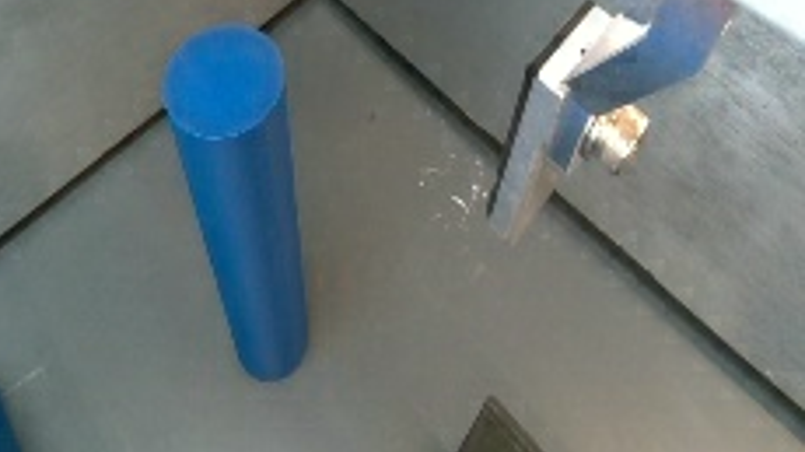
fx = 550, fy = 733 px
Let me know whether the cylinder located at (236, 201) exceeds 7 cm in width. nope
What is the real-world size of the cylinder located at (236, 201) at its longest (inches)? approximately 5.8 in
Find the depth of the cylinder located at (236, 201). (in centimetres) approximately 19.2 cm
